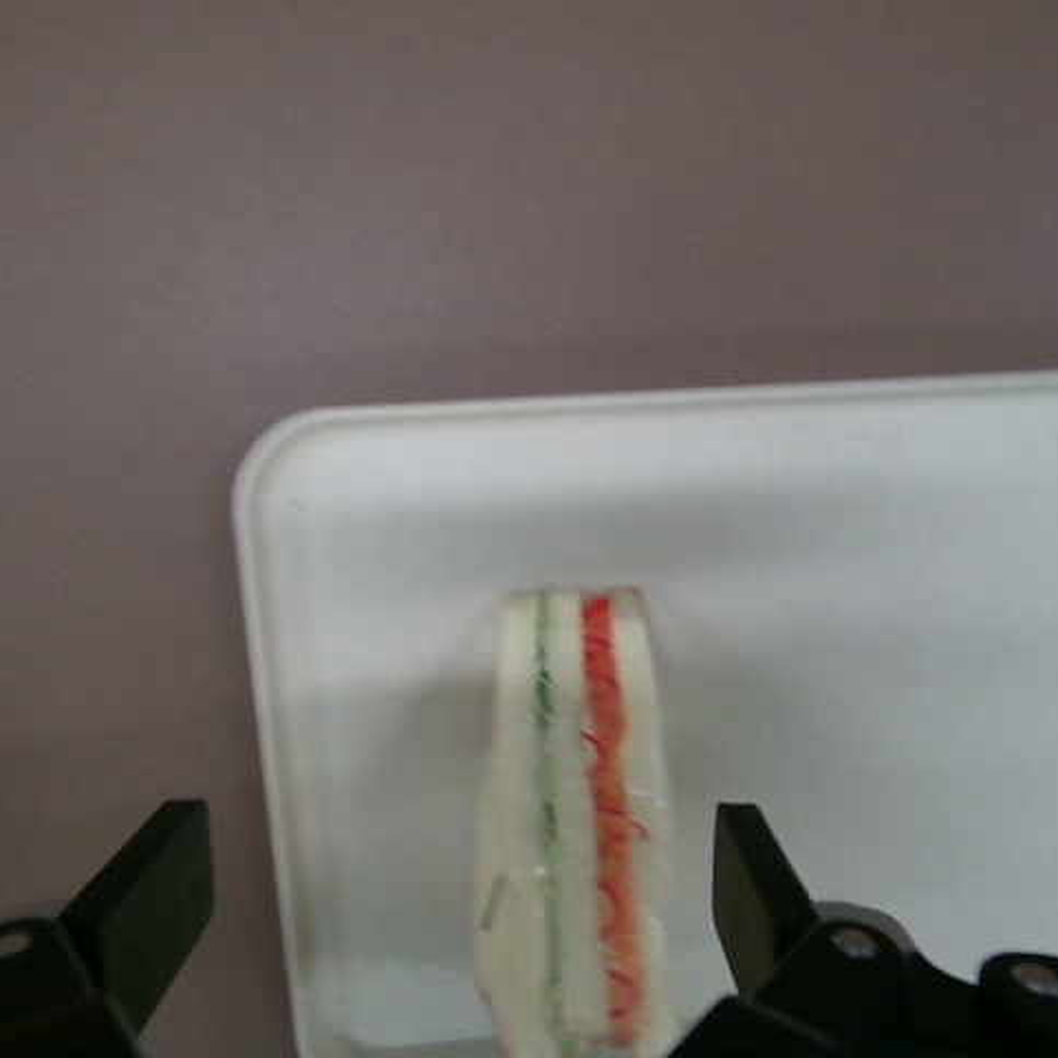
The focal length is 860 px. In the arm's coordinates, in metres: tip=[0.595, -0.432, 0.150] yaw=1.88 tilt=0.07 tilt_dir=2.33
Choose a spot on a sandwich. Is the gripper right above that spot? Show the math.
Sandwich: pixel (576, 851)
Going straight down, the gripper lands at: (472, 631)
Offset right in the image: about 0.029 m
Offset up in the image: about -0.050 m
Image right, in the arm's axes = (cos(yaw), sin(yaw)) = (cos(1.88), sin(1.88)) = (-0.304, 0.953)
Image up, in the arm's axes = (-sin(yaw), cos(yaw)) = (-0.953, -0.304)
Move = offset right * image right + offset up * image up = 0.029 * (-0.304, 0.953) + (-0.050) * (-0.953, -0.304) = (0.039, 0.043) m
Target = tip + move = (0.595, -0.432) + (0.039, 0.043) = (0.634, -0.389) m
Length of the move = sqrt(0.039^2 + 0.043^2) = 0.058 m
Lined up (within 0.02 m)? 0.058 >= 0.02, so no
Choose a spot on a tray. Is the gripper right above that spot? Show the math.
Tray: pixel (922, 576)
Going straight down, the gripper lands at: (472, 631)
Offset right in the image: about 0.167 m
Offset up in the image: about 0.016 m
Image right, in the arm's axes = (cos(yaw), sin(yaw)) = (cos(1.88), sin(1.88)) = (-0.304, 0.953)
Image up, in the arm's axes = (-sin(yaw), cos(yaw)) = (-0.953, -0.304)
Move = offset right * image right + offset up * image up = 0.167 * (-0.304, 0.953) + 0.016 * (-0.953, -0.304) = (-0.066, 0.154) m
Target = tip + move = (0.595, -0.432) + (-0.066, 0.154) = (0.529, -0.278) m
Length of the move = sqrt((-0.066)^2 + 0.154^2) = 0.168 m
Lined up (within 0.02 m)? 0.168 >= 0.02, so no
